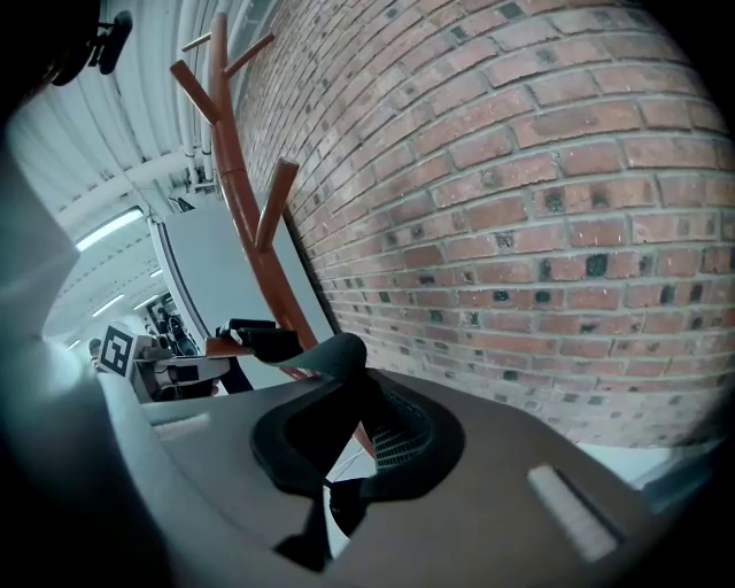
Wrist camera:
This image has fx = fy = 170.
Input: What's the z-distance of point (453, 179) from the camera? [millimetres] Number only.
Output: 276
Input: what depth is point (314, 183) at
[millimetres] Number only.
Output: 557
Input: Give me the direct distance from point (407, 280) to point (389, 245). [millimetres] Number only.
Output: 110
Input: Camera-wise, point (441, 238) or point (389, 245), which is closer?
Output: point (441, 238)
